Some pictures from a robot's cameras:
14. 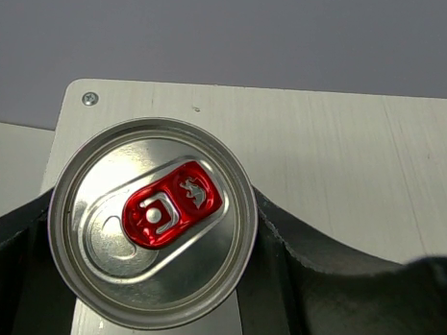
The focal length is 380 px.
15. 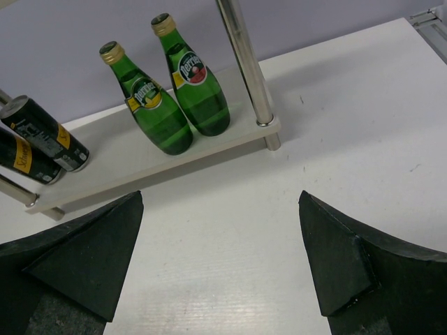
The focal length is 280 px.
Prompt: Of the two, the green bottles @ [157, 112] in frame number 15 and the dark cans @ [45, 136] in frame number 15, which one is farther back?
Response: That's the dark cans.

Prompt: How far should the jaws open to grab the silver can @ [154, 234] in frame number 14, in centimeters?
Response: The silver can @ [154, 234] in frame number 14: about 5.7 centimetres.

